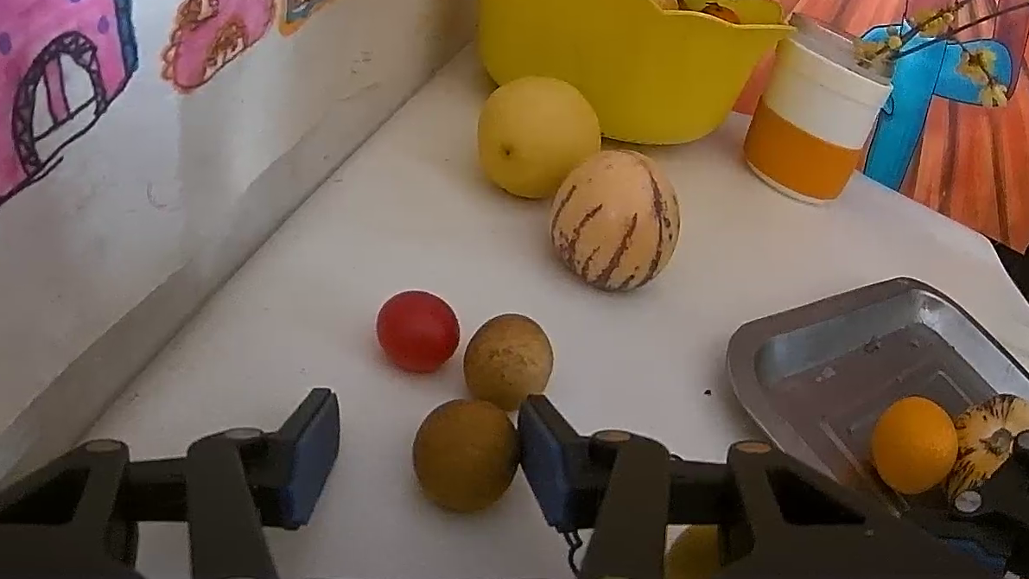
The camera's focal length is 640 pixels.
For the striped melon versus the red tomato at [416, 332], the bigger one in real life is the striped melon.
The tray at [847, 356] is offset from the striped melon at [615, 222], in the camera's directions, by 118 millimetres right, 57 millimetres down and 11 millimetres forward.
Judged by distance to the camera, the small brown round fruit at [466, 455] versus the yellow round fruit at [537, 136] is closer.
